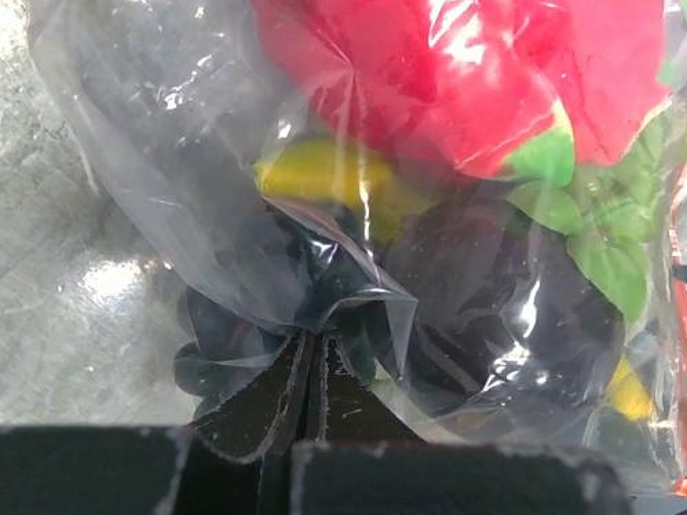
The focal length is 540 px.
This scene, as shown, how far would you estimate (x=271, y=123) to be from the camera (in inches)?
7.24

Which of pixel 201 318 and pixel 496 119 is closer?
pixel 496 119

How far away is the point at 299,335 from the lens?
135mm

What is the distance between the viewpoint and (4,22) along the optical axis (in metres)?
0.153

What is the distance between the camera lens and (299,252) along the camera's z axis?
0.165 metres

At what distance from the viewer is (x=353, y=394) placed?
9.5 cm

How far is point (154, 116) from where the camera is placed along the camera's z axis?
0.575ft

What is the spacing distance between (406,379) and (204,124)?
105 millimetres

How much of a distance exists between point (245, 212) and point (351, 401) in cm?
10.5

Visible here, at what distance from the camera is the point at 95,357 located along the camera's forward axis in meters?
0.196

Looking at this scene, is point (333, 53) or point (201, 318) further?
point (201, 318)

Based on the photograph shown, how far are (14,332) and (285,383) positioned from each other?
13.1cm

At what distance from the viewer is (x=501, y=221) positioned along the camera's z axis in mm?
163

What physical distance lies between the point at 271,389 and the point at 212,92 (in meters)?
0.116

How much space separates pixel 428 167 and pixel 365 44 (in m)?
0.041

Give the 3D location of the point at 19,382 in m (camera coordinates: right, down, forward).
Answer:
(-0.116, 0.045, 0.189)

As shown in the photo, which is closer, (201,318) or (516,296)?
(516,296)

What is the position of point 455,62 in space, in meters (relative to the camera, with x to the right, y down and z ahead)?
(0.032, -0.056, 0.158)

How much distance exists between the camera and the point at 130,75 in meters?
0.169

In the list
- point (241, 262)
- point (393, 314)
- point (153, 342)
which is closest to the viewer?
point (393, 314)

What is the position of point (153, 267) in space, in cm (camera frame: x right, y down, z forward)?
(-6.8, 0.4, 19.3)

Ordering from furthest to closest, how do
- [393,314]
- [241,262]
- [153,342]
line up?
[153,342] → [241,262] → [393,314]

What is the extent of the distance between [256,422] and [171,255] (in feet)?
0.402
